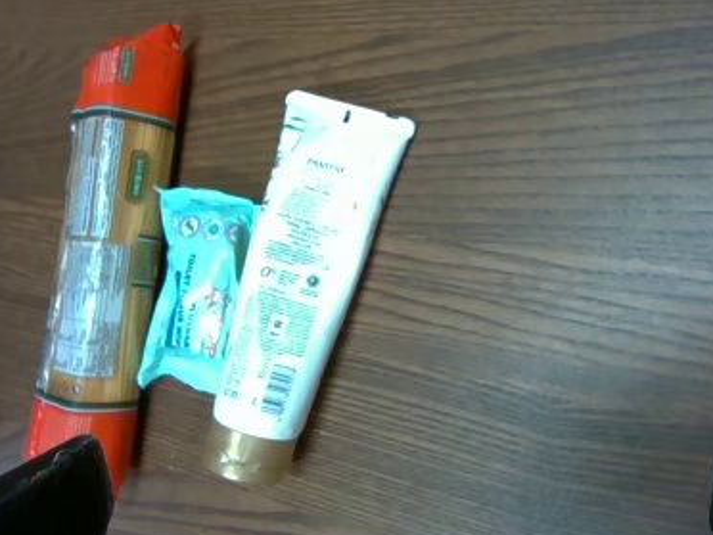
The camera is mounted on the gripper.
A vertical partition drawn in the image halfway between the teal packet @ (x=207, y=215) and the tube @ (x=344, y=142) splits the picture in two. Which part holds the tube: right or left?
[1] right
[2] left
[1]

To move the teal packet @ (x=207, y=215) toward the middle of the image, do I slide it right or left?
[1] left
[2] right
[2]

